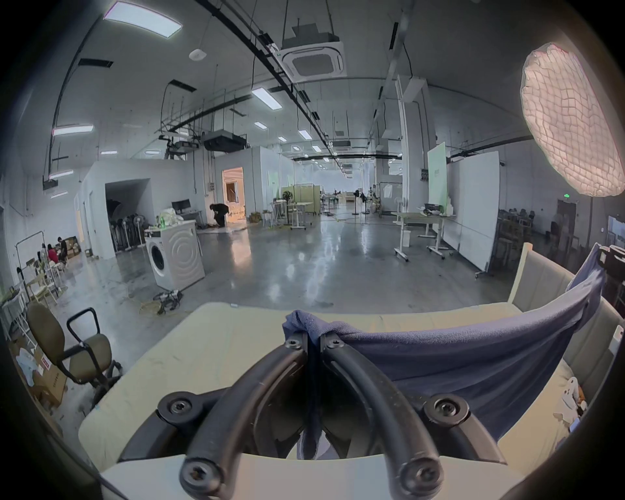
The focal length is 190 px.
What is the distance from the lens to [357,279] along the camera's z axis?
91.34 inches

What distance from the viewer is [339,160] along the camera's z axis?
652.5 cm

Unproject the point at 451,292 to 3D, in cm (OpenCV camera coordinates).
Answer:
(163.9, 49.4, 176.5)

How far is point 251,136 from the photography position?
6.331 metres

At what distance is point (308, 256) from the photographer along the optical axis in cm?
323.8

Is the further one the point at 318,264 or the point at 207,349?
the point at 318,264

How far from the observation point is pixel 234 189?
6.856 metres

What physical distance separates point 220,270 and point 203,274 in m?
0.381

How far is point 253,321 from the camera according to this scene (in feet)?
2.871

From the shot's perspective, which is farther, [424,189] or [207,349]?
[424,189]

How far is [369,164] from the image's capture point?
6347 mm

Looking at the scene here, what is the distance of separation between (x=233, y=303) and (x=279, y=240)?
2664 millimetres

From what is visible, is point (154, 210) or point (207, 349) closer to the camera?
point (207, 349)

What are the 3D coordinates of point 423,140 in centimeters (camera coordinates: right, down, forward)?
(340.7, -340.9, 439.4)

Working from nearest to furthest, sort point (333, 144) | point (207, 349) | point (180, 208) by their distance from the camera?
1. point (207, 349)
2. point (180, 208)
3. point (333, 144)

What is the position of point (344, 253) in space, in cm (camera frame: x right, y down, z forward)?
(58.5, 4.2, 333.7)

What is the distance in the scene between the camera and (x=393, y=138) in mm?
5666

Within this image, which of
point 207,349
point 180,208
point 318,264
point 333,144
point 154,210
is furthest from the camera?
point 333,144

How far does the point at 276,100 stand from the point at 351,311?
4.651 m

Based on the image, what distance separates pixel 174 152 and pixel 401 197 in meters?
8.790

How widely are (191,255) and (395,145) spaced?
24.001ft

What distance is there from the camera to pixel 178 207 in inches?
218.94

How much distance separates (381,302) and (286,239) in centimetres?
305.8
